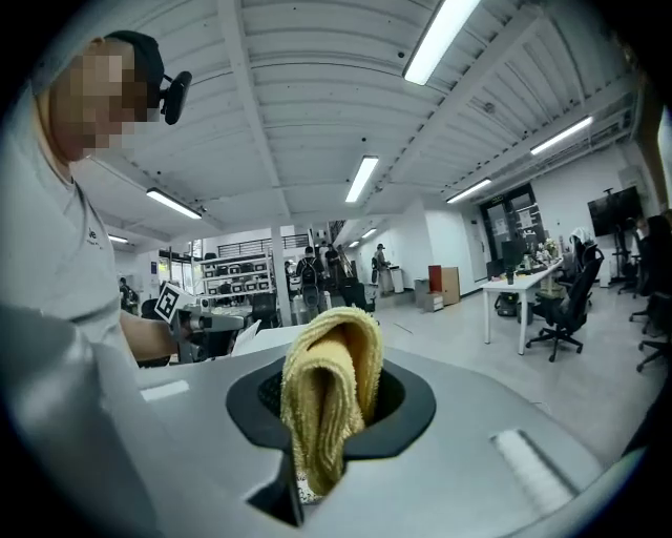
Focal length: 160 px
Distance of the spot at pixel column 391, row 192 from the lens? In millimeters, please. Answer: 3466 mm.
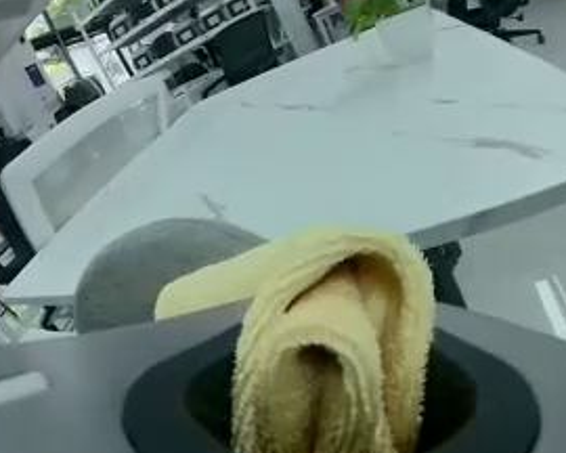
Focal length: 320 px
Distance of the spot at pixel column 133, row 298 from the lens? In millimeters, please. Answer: 213 mm.
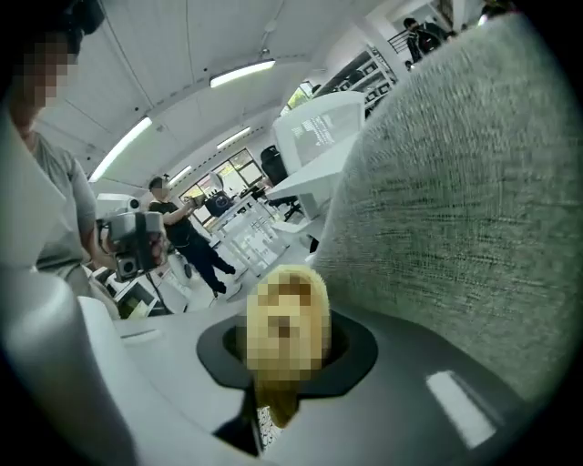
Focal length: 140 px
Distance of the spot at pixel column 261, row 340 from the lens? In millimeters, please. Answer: 73 mm.
